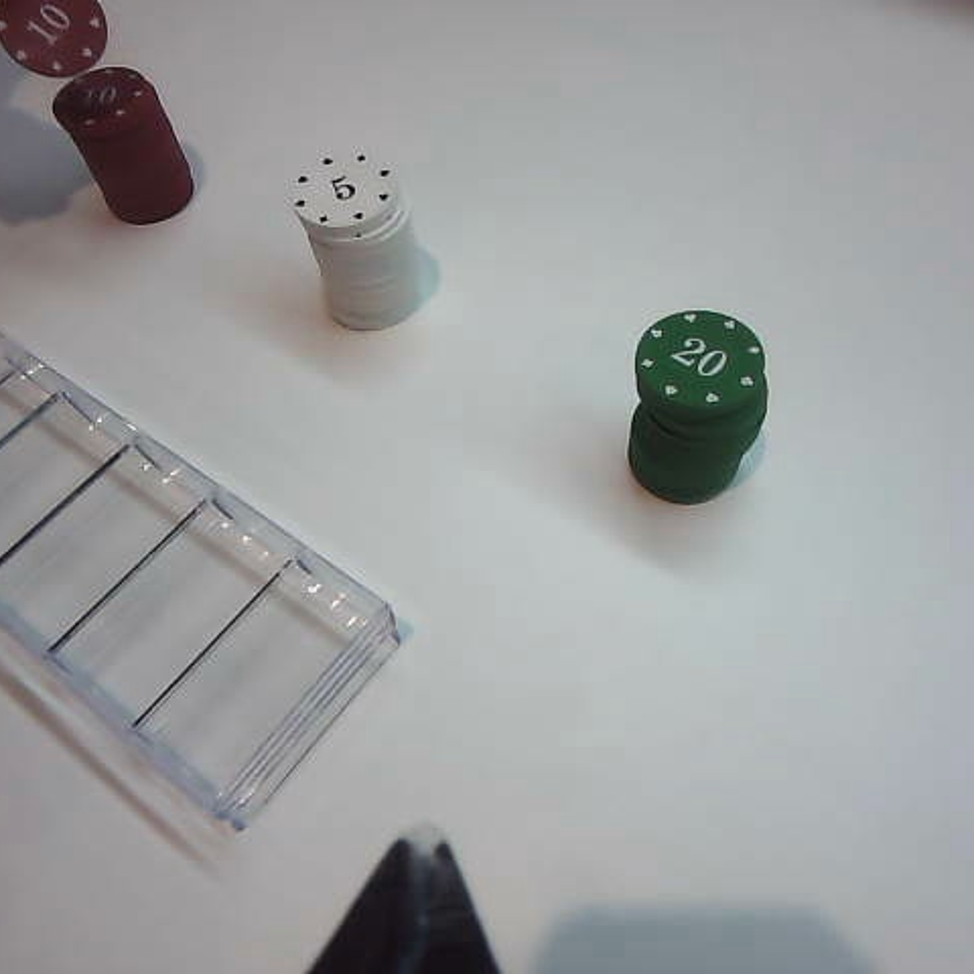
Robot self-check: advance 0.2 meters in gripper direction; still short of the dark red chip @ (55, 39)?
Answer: yes
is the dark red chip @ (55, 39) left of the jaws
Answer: yes
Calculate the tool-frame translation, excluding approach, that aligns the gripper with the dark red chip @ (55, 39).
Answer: left 0.170 meters, up 0.042 meters
